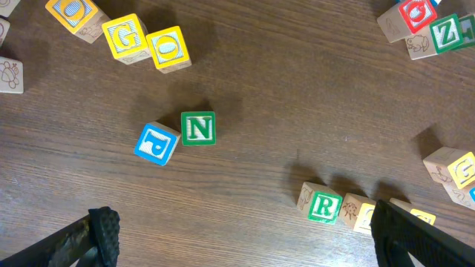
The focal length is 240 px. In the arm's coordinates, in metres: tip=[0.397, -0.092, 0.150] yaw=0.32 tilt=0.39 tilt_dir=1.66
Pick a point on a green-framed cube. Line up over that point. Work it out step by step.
Green-framed cube: at (198, 121)
Spot straight below the gripper: (221, 154)
Gap right in the image ≈ -0.022 m
Gap up in the image ≈ 0.035 m
Image right, in the arm's axes = (cos(yaw), sin(yaw)) = (cos(0.32), sin(0.32)) = (0.949, 0.315)
Image up, in the arm's axes = (-sin(yaw), cos(yaw)) = (-0.315, 0.949)
Move = gap right × image right + gap up × image up = -0.022 × (0.949, 0.315) + 0.035 × (-0.315, 0.949) = (-0.032, 0.026) m
New position = tip + move = (0.397, -0.092) + (-0.032, 0.026) = (0.365, -0.066) m
Distance to move = √((-0.032)² + 0.026²) = 0.041 m
Lined up before moving (within 0.02 m)? 0.041 ≥ 0.02, so no
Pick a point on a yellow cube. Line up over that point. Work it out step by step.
Yellow cube: at (165, 41)
Spot straight below the gripper: (221, 154)
Gap right in the image ≈ -0.050 m
Gap up in the image ≈ 0.104 m
Image right, in the arm's axes = (cos(yaw), sin(yaw)) = (cos(0.32), sin(0.32)) = (0.949, 0.315)
Image up, in the arm's axes = (-sin(yaw), cos(yaw)) = (-0.315, 0.949)
Move = gap right × image right + gap up × image up = -0.050 × (0.949, 0.315) + 0.104 × (-0.315, 0.949) = (-0.080, 0.083) m
New position = tip + move = (0.397, -0.092) + (-0.080, 0.083) = (0.317, -0.009) m
Distance to move = √((-0.080)² + 0.083²) = 0.115 m
Lined up before moving (within 0.02 m)? 0.115 ≥ 0.02, so no
